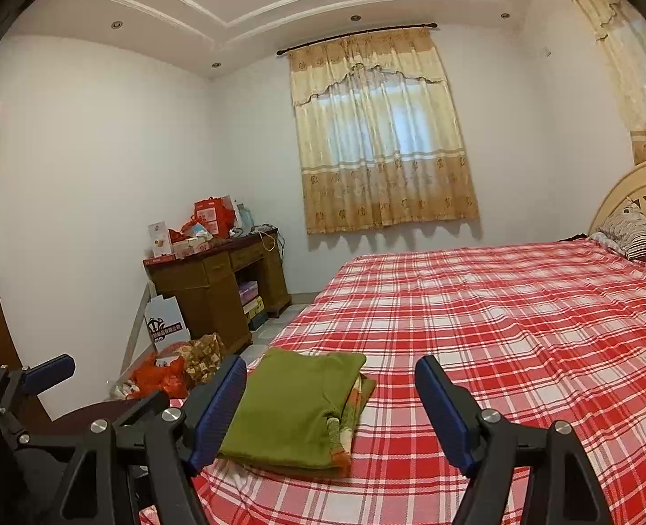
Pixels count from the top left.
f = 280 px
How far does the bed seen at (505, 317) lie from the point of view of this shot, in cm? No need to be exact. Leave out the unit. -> 56
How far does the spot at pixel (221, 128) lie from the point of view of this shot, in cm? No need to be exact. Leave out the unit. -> 245
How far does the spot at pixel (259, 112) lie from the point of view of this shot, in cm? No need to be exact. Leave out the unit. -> 231
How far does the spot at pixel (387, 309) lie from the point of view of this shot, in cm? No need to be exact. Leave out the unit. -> 76
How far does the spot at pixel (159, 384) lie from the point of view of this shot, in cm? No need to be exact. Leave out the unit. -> 126
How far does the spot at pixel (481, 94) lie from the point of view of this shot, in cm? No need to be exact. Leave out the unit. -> 173
